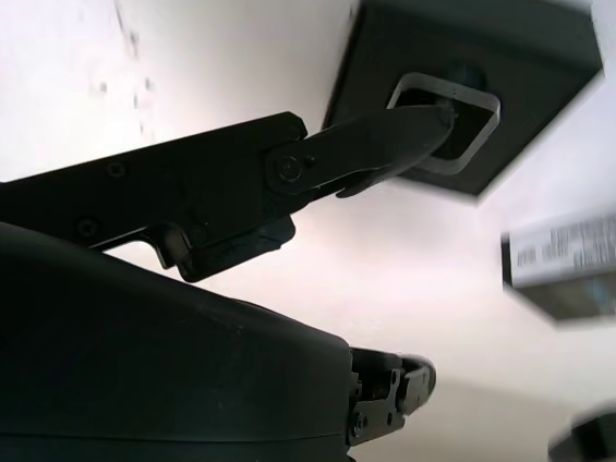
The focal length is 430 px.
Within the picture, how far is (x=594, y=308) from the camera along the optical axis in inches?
11.48

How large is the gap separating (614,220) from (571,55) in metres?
0.158

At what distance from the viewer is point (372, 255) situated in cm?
37.4

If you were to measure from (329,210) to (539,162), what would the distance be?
0.475ft

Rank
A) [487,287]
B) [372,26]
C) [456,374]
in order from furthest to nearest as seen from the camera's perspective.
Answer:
[456,374] → [487,287] → [372,26]

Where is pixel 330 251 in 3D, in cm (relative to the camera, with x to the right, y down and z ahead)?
(2.0, 1.8, 38.0)

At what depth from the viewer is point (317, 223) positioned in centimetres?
34.3

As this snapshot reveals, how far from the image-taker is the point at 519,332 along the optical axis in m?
0.465

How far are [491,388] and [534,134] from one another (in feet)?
2.139

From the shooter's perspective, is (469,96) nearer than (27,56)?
Yes

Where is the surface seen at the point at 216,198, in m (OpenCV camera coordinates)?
(-0.017, -0.006, 0.081)

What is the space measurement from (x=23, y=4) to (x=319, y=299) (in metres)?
0.366

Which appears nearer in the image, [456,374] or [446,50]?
[446,50]

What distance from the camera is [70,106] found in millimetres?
275

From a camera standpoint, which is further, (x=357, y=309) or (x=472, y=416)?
(x=472, y=416)

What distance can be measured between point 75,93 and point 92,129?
0.105 ft

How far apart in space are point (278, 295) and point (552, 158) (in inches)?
13.41

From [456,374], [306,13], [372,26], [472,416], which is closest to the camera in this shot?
[372,26]

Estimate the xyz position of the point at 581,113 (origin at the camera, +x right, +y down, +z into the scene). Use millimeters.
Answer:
(133, -57, 202)

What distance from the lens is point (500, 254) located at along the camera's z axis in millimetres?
330

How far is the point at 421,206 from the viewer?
29.6 centimetres

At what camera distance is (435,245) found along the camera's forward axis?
0.337 meters

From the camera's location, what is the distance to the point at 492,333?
0.485 meters
